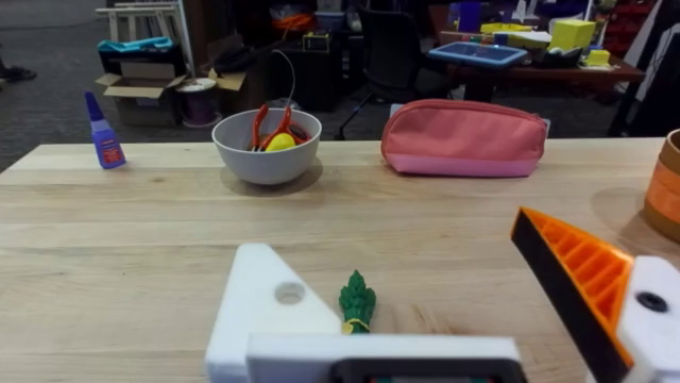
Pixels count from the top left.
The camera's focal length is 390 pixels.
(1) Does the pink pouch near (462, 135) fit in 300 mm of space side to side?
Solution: yep
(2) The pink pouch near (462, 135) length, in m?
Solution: 0.234 m
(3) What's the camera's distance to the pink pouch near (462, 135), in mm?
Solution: 560 mm
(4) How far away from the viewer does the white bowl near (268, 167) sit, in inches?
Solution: 20.2 in
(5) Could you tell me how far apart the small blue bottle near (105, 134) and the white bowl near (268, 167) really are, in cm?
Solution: 28.7 cm
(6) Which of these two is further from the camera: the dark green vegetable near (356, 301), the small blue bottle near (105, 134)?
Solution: the small blue bottle
